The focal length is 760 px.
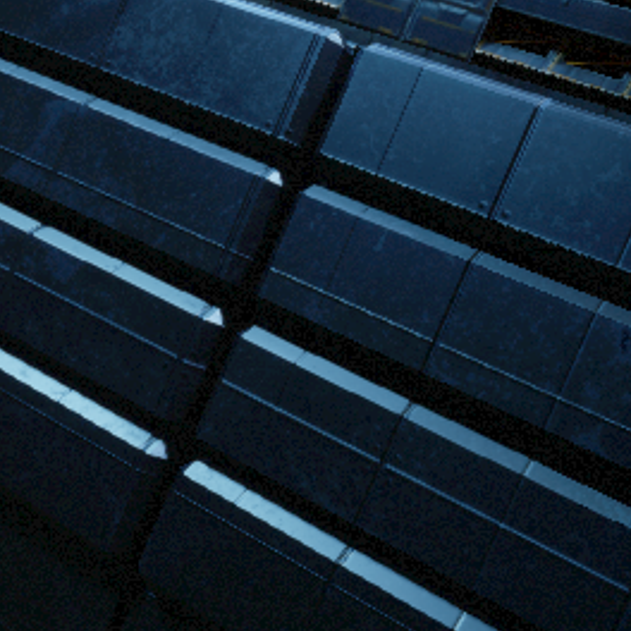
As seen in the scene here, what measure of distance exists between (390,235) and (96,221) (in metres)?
2.09

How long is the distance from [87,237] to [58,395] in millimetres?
1125

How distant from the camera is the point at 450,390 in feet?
13.8

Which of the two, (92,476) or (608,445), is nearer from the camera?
(608,445)

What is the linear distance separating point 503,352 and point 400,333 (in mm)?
611

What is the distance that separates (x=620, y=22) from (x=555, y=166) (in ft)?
3.76

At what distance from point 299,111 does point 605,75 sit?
1.93 metres

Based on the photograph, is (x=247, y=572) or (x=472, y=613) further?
(x=247, y=572)

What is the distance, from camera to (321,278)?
4.62 metres

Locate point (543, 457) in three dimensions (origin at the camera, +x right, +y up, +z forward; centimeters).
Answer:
(129, -80, 411)

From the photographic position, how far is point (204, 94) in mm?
5160

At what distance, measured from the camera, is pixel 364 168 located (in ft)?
15.1

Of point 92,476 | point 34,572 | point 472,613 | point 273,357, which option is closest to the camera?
point 472,613

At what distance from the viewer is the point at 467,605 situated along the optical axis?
417 cm

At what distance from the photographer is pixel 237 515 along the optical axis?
4.66 metres

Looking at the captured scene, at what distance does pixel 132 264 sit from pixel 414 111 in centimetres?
223

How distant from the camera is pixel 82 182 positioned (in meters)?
5.50

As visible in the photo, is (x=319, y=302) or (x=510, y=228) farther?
(x=319, y=302)

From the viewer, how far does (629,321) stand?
3835mm

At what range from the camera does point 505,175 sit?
421 cm

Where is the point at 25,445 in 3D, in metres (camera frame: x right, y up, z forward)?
(-1.88, -0.88, 5.41)

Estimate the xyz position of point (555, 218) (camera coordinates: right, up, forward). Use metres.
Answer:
(1.32, 0.53, 4.05)

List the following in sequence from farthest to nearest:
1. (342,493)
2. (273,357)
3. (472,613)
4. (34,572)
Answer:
1. (34,572)
2. (273,357)
3. (342,493)
4. (472,613)
